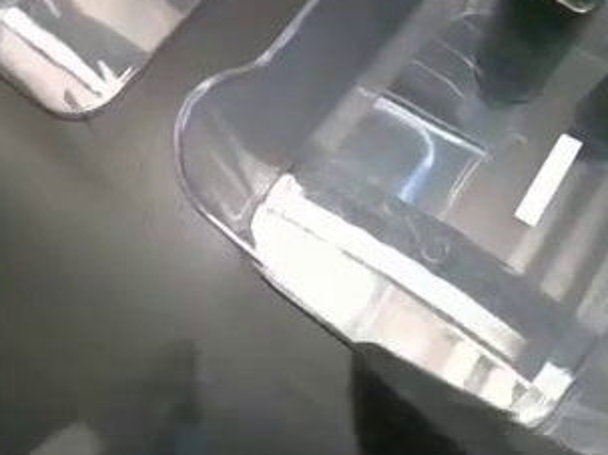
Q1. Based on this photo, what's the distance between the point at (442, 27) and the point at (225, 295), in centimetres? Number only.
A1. 16.8

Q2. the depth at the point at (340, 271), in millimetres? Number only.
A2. 293

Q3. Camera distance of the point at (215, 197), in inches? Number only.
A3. 12.1

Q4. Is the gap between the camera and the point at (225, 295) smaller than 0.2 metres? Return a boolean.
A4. False

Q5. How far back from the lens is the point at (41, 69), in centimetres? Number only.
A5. 32.7

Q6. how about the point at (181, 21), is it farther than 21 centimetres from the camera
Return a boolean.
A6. True

